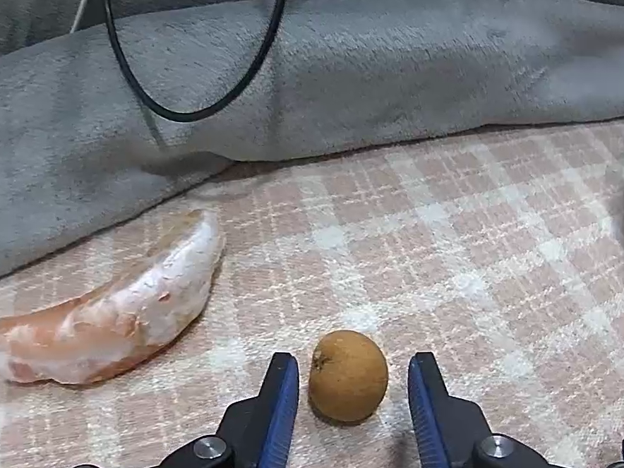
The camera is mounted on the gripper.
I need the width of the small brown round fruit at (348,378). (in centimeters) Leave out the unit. 2.3
